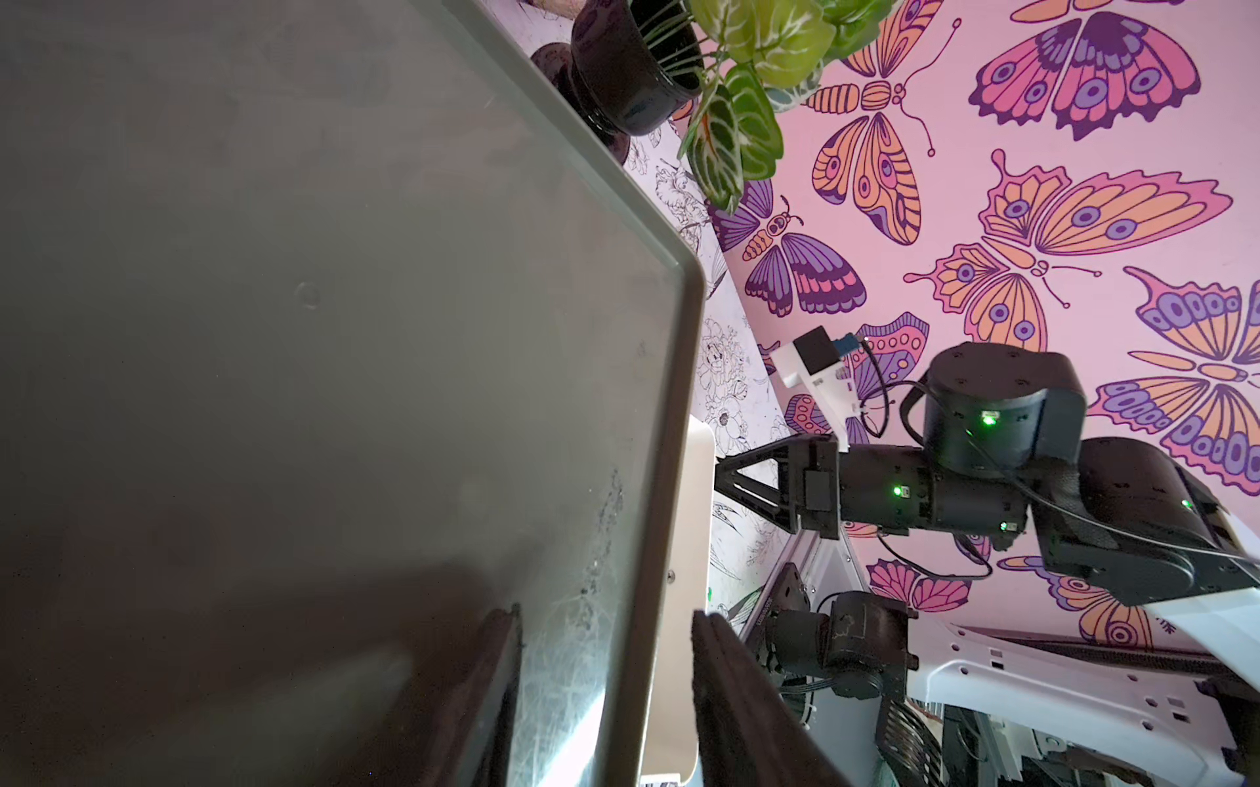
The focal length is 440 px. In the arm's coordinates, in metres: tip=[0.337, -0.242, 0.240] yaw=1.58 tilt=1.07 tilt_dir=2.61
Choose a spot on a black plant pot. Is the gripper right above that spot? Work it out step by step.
Black plant pot: pixel (614, 83)
Spot straight below the gripper: (551, 626)
Error right in the picture ~ 0.073 m
Error up in the picture ~ 0.308 m
Picture right, in the arm's axes = (cos(yaw), sin(yaw)) = (cos(1.58), sin(1.58)) = (-0.009, 1.000)
Picture up, in the arm's axes = (-sin(yaw), cos(yaw)) = (-1.000, -0.009)
Move = error right * picture right + error up * picture up = 0.073 * (-0.009, 1.000) + 0.308 * (-1.000, -0.009) = (-0.309, 0.070) m
New position = tip + move = (0.337, -0.242) + (-0.309, 0.070) = (0.028, -0.172) m
Length of the move = sqrt((-0.309)**2 + 0.070**2) = 0.317 m
Lined up (within 0.02 m)? 0.317 >= 0.02, so no
